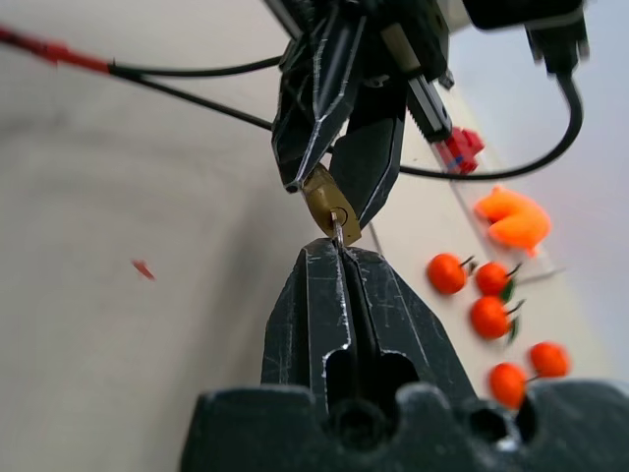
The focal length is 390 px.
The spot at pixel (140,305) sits 21.2 cm from the camera.
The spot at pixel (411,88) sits 15.5 cm from the camera.
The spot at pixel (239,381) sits 22.3 cm from the camera.
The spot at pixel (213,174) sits 29.1 cm from the camera.
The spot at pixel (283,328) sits 6.8 cm from the camera.
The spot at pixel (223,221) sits 27.5 cm from the camera.
